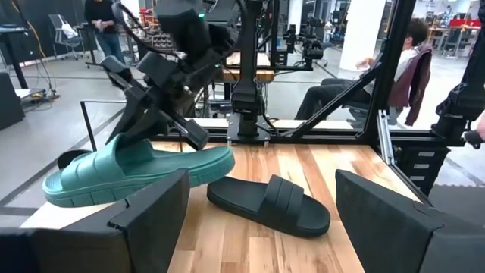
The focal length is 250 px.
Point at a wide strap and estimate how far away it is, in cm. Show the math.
Location: (280, 207)
Opposite edges: (275, 221), (290, 181)
Size in the image = √((290 − 275)² + (221 − 181)²) = 43 px
Real size ≈ 7.8 cm
Distance from the camera = focal length × real size ÷ size in the image = 250 × 7.8 ÷ 43 = 45.3 cm
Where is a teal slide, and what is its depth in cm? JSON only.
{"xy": [108, 173], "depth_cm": 29.5}
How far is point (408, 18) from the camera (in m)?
0.572
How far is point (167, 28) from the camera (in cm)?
31.6
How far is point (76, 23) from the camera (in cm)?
492.1
